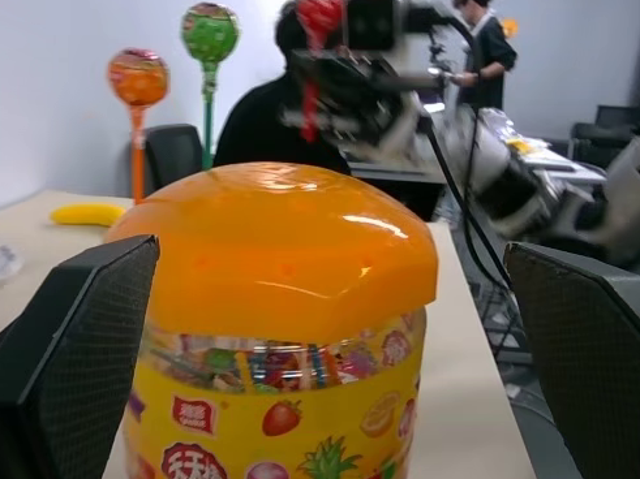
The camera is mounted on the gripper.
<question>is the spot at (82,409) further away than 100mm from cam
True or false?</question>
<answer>false</answer>
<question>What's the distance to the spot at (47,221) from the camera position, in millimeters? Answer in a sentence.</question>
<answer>Along the camera's viewing axis, the spot at (47,221) is 743mm out.</answer>
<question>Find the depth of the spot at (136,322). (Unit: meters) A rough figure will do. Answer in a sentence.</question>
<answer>The depth of the spot at (136,322) is 0.09m.</answer>
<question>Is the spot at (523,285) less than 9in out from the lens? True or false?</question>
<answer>true</answer>
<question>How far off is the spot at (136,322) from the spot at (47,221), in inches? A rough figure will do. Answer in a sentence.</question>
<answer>The distance separating the spot at (47,221) and the spot at (136,322) is roughly 30in.</answer>
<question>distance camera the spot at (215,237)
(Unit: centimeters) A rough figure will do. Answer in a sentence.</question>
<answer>Along the camera's viewing axis, the spot at (215,237) is 16cm out.</answer>
